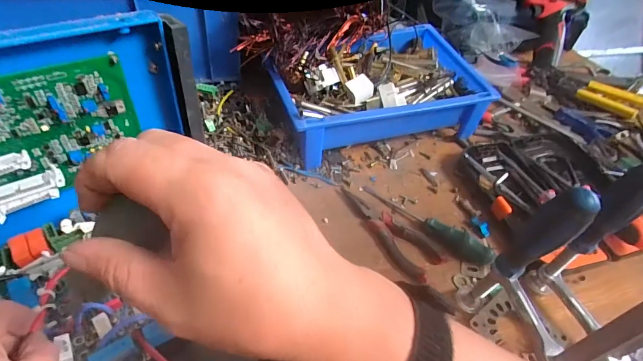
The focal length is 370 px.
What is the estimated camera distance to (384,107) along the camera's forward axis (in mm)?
508

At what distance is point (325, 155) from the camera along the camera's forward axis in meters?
0.557

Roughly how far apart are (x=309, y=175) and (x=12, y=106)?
0.326 m

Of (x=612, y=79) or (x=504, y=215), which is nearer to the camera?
(x=504, y=215)

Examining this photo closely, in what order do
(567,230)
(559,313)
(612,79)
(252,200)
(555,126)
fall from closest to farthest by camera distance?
(252,200) → (567,230) → (559,313) → (555,126) → (612,79)

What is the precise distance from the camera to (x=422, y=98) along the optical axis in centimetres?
54.5

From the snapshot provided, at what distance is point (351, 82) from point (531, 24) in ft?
1.732

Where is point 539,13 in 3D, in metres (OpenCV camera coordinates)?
(0.448, -0.343, 0.761)

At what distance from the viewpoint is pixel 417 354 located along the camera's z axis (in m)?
0.157

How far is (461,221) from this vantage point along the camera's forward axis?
494 mm

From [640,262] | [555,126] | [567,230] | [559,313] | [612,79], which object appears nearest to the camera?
[567,230]

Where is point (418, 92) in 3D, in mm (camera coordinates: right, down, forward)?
(145, -132, 552)

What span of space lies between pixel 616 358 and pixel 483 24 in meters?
0.640

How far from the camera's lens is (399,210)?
0.501 meters

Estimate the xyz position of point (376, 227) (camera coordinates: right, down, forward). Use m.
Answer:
(0.068, 0.059, 0.461)

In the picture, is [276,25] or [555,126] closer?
[276,25]

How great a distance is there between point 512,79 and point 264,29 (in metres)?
0.466

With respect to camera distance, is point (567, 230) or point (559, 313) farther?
point (559, 313)

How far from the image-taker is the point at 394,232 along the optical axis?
45.7cm

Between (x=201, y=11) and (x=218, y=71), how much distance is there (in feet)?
0.310

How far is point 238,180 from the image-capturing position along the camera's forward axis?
144 mm

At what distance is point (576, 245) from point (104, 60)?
47.4 cm

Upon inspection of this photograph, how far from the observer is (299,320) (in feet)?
0.464
